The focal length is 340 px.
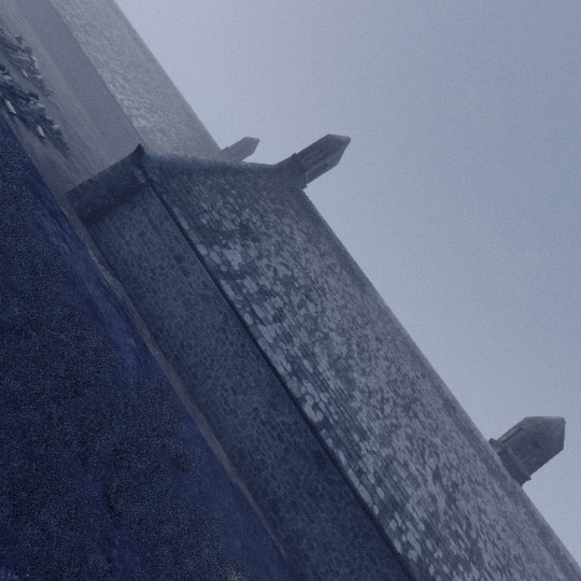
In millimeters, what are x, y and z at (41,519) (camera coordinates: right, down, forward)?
(-2737, 2512, 3853)

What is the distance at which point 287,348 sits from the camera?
40.7 ft

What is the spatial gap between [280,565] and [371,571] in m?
3.04

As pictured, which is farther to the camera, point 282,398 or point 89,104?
point 89,104

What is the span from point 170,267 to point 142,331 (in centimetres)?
252

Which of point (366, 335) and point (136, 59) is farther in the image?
point (136, 59)

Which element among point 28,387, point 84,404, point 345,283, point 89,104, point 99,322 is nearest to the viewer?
point 28,387

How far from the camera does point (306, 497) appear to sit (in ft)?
36.2

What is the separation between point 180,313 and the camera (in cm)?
1213

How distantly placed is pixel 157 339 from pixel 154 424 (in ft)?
15.9

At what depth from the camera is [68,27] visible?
33143mm

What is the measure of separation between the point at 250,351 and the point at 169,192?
6719 millimetres

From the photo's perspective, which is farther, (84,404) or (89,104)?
(89,104)

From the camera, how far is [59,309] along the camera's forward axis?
6.91m

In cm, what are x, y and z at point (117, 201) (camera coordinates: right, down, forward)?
(-632, -327, 1271)

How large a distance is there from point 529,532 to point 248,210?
1961 cm

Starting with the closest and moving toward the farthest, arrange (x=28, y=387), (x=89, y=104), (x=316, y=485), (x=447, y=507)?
(x=28, y=387)
(x=316, y=485)
(x=447, y=507)
(x=89, y=104)

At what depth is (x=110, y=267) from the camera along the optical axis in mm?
12226

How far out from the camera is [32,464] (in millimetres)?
4208

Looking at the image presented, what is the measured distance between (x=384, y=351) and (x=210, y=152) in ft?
97.0

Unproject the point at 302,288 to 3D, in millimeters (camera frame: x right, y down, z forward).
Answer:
(544, -84, 14758)

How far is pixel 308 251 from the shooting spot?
54.4 ft

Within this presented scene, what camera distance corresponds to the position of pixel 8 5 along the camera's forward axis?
28.3 metres
